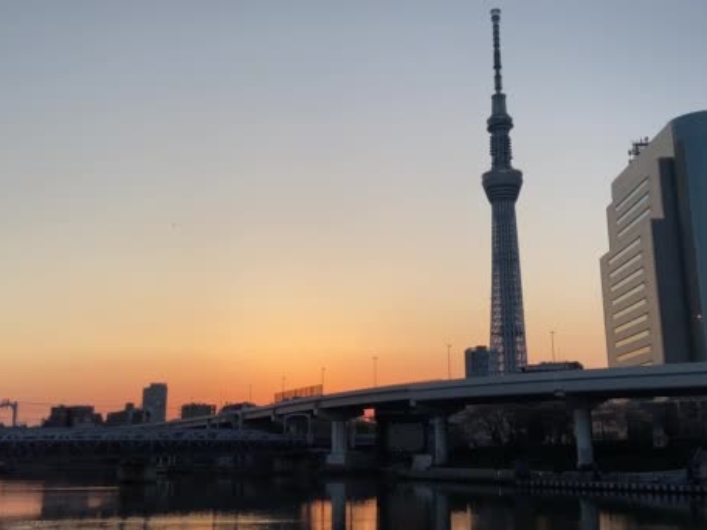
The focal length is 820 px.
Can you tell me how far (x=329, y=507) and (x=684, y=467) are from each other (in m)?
35.0

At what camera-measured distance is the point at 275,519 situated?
54.8 metres

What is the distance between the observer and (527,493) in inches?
2694

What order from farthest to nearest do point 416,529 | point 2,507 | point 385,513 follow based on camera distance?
point 2,507
point 385,513
point 416,529

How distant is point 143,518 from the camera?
5755cm

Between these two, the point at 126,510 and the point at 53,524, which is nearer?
the point at 53,524

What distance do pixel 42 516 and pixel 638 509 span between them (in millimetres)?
41604

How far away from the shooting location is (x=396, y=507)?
61.4 m

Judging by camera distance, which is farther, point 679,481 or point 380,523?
point 679,481

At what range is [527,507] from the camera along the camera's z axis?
5710 cm

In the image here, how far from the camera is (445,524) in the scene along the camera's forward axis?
4889 cm

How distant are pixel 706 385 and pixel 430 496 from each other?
1000 inches

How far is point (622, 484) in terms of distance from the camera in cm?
6645

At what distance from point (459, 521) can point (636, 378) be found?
29720 millimetres

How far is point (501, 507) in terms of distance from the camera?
57.9 m

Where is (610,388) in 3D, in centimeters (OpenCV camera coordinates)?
(2342, 1124, 7347)

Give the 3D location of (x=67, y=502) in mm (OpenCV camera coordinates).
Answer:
(-24822, 20691, 72271)

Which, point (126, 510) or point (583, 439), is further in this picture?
point (583, 439)

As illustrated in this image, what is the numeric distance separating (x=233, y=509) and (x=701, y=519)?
35.0 metres

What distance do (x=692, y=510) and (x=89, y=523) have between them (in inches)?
1541

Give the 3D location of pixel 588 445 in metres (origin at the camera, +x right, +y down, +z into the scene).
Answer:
(22.59, 17.36, 77.51)

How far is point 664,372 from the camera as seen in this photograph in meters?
71.0

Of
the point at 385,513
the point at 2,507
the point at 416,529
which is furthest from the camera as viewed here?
the point at 2,507
